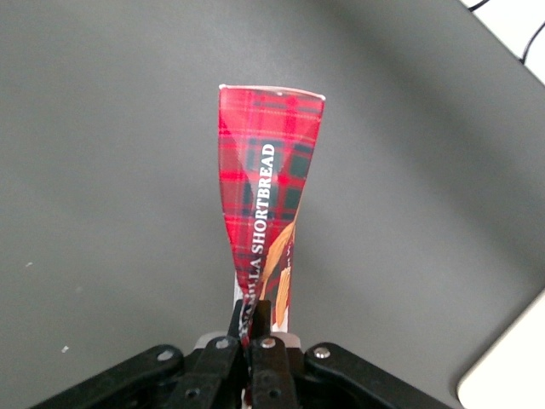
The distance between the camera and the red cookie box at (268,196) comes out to 12 centimeters.
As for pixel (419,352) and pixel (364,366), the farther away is pixel (419,352).
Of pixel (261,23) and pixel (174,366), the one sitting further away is pixel (261,23).
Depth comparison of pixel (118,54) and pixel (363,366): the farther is pixel (118,54).
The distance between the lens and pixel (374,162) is 48 centimeters.
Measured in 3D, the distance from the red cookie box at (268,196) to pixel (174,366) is 7 centimeters.
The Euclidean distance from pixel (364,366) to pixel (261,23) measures 46 centimeters.
